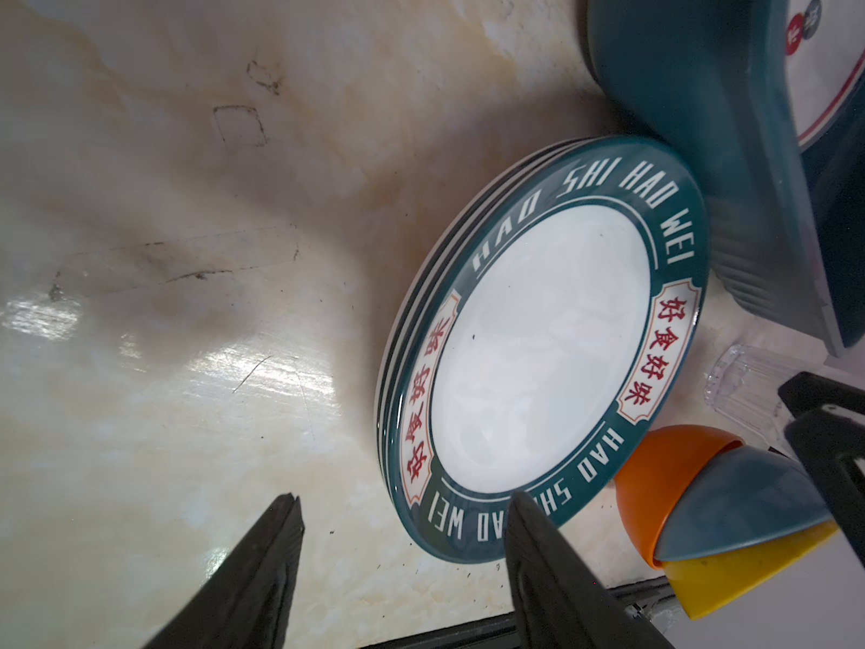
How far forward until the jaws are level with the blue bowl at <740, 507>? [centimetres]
Something like 8.4 centimetres.

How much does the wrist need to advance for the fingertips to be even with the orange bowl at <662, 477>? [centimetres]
11.7 centimetres along the approach axis.

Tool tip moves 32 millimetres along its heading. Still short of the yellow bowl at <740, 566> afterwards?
Yes

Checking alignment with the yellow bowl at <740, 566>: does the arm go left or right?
The answer is right.

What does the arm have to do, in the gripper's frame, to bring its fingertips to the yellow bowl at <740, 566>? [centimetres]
Go 20.4 centimetres right, 13.5 centimetres down and 6.4 centimetres forward.

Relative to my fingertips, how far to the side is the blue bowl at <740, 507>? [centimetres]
From here, 21.2 centimetres right.

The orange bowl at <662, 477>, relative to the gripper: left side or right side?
Right, no doubt.

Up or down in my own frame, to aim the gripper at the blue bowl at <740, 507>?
In the tool frame, the vertical direction toward the blue bowl at <740, 507> is down.

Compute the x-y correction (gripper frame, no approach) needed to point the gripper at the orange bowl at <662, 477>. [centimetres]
Go 19.0 centimetres right and 12.7 centimetres down.

